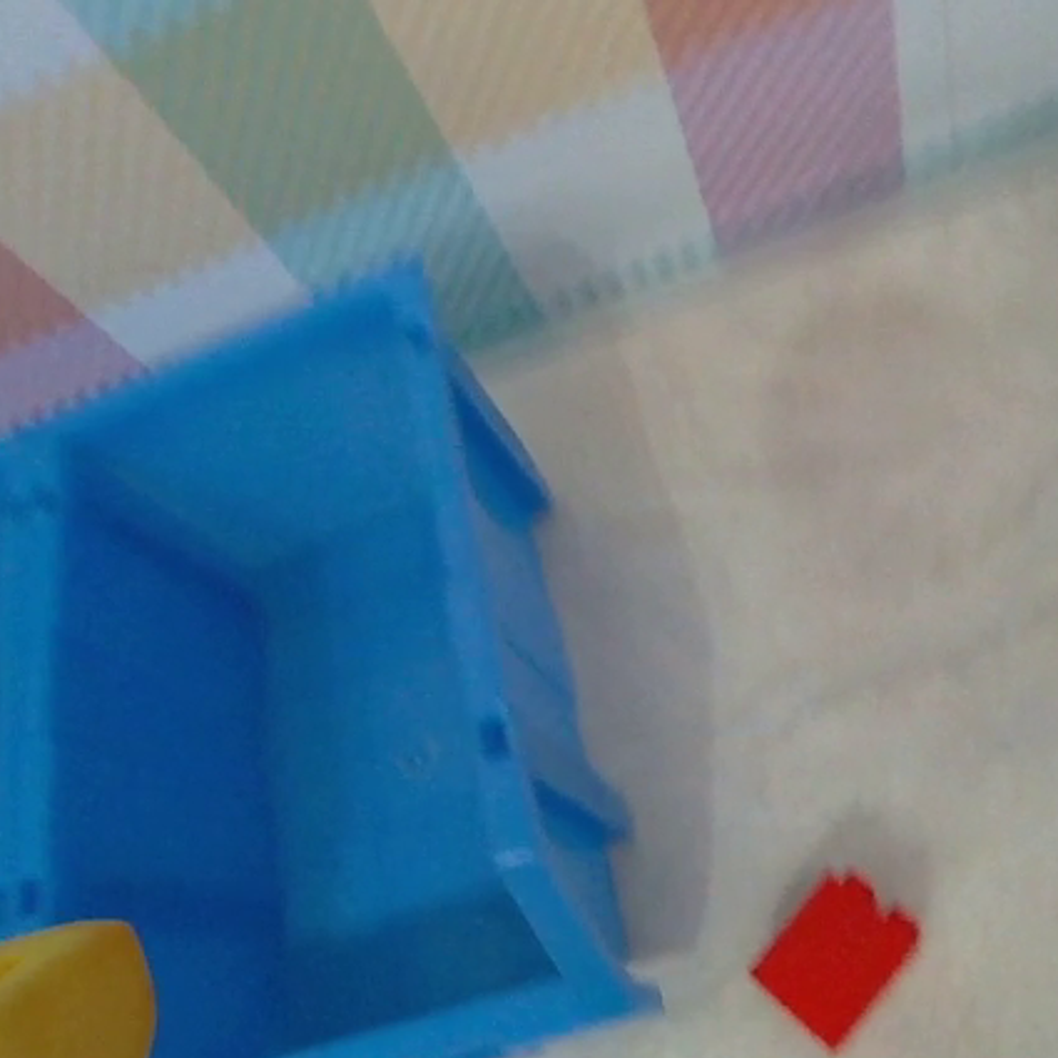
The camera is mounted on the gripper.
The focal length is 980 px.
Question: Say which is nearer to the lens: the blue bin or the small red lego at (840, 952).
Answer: The small red lego is closer to the camera.

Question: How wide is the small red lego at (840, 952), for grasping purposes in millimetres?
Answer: Probably around 30 mm.

